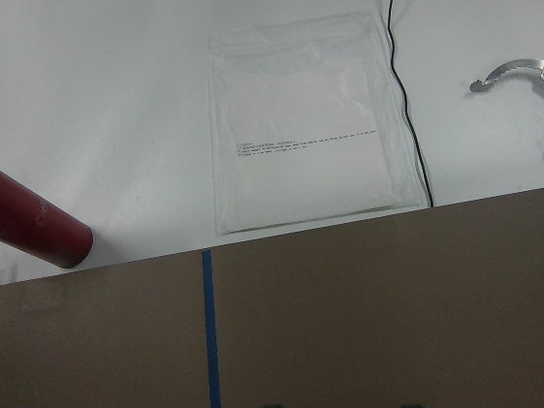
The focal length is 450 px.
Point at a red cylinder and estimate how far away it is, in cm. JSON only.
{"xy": [38, 232], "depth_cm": 51.5}
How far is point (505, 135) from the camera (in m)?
0.638
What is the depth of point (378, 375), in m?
0.429
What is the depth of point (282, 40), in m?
0.736
